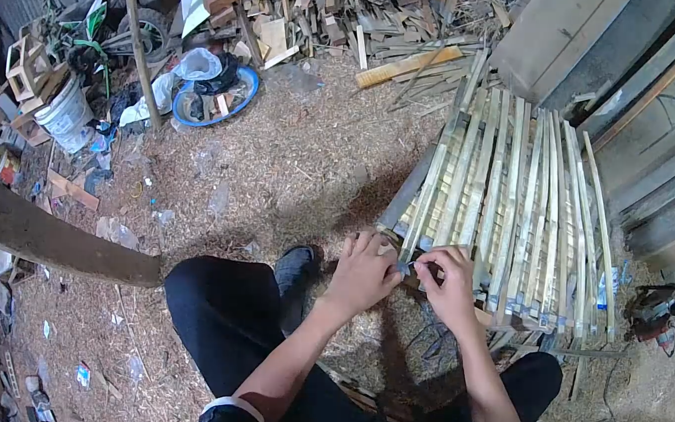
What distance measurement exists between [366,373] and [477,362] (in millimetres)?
473

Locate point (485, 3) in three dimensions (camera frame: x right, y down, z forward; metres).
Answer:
(0.684, -1.034, 1.127)

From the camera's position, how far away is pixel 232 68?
1181mm

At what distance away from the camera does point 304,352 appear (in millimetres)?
369

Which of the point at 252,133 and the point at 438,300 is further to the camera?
the point at 252,133

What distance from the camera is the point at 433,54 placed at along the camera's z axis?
1.124 meters

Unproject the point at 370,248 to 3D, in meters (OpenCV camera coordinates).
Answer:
(0.050, 0.057, 0.466)

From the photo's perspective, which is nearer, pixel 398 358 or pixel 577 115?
pixel 398 358

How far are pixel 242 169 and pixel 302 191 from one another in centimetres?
25.0

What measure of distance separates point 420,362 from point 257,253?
0.562 meters

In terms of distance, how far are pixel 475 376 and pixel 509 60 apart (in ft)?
4.036

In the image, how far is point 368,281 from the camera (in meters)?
0.429

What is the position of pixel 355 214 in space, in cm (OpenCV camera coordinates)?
(5.5, 1.2, 94.6)

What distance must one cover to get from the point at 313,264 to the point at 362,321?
21.0 cm

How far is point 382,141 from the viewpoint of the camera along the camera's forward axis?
3.367 feet

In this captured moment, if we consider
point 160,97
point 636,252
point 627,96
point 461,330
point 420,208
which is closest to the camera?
point 461,330

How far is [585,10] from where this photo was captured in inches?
25.33

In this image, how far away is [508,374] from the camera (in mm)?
572

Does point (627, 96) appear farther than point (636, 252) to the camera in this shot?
No

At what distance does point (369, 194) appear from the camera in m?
0.966

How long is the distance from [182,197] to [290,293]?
57.8 centimetres

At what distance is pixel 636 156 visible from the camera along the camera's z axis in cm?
66.7

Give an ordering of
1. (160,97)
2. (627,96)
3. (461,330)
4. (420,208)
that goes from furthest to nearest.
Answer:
(160,97) > (627,96) > (420,208) > (461,330)
